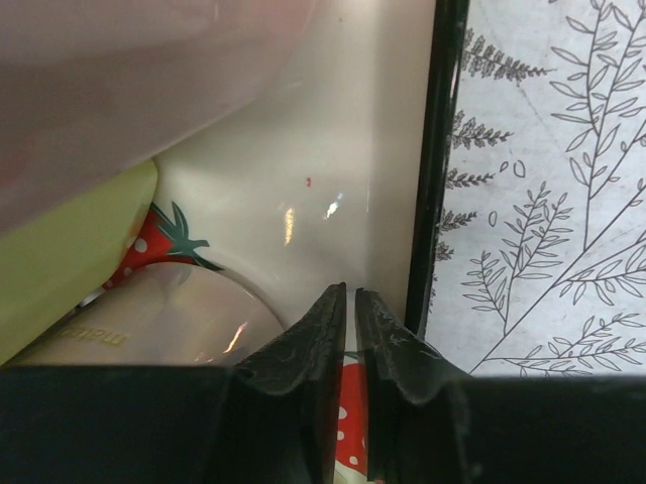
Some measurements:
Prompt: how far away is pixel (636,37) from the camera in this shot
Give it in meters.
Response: It's about 0.096 meters away.

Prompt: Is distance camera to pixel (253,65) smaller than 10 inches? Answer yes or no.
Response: Yes

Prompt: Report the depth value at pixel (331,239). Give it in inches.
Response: It's 5.8 inches away.

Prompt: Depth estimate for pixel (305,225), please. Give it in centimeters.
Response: Close to 14.7 centimeters.

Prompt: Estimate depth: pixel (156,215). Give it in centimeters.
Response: Its depth is about 16.7 centimeters.

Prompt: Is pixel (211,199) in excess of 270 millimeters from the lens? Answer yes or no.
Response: No

